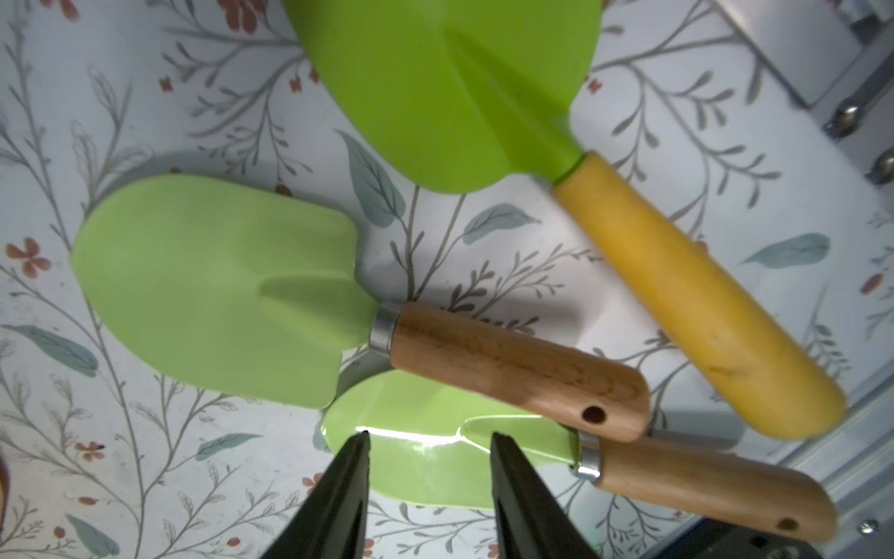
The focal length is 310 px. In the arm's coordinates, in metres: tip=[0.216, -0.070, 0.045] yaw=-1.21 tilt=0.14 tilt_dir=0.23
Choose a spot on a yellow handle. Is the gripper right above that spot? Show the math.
Yellow handle: pixel (700, 295)
Where the gripper would land: (433, 379)
Gap right in the picture ≈ 0.078 m
Gap up in the picture ≈ 0.044 m
Picture right, in the arm's axes = (cos(yaw), sin(yaw)) = (cos(-1.21), sin(-1.21)) = (0.353, -0.936)
Picture up, in the arm's axes = (-sin(yaw), cos(yaw)) = (0.936, 0.353)
Move = gap right * picture right + gap up * picture up = 0.078 * (0.353, -0.936) + 0.044 * (0.936, 0.353) = (0.069, -0.057) m
Goal = tip + move = (0.216, -0.070) + (0.069, -0.057) = (0.285, -0.127) m
Distance to move = sqrt(0.069^2 + (-0.057)^2) = 0.089 m
Lined up (within 0.02 m)? 0.089 >= 0.02, so no
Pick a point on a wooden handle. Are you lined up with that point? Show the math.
Wooden handle: pixel (484, 351)
Where the gripper would land: (433, 379)
Gap right in the picture ≈ 0.016 m
Gap up in the picture ≈ 0.026 m
Picture right, in the arm's axes = (cos(yaw), sin(yaw)) = (cos(-1.21), sin(-1.21)) = (0.353, -0.936)
Picture up, in the arm's axes = (-sin(yaw), cos(yaw)) = (0.936, 0.353)
Move = gap right * picture right + gap up * picture up = 0.016 * (0.353, -0.936) + 0.026 * (0.936, 0.353) = (0.030, -0.006) m
Goal = tip + move = (0.216, -0.070) + (0.030, -0.006) = (0.246, -0.076) m
Distance to move = sqrt(0.030^2 + (-0.006)^2) = 0.031 m
Lined up (within 0.02 m)? 0.031 >= 0.02, so no
